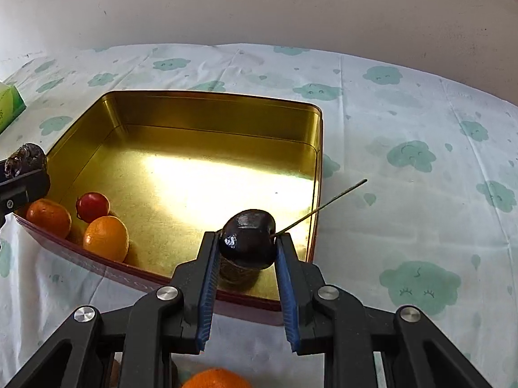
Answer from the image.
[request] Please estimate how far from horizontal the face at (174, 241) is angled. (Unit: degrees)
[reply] Approx. 0°
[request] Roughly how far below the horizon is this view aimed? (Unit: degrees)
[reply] Approx. 52°
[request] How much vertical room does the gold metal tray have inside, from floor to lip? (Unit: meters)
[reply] Approx. 0.05m
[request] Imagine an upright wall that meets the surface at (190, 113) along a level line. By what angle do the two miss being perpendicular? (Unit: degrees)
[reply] Approx. 88°
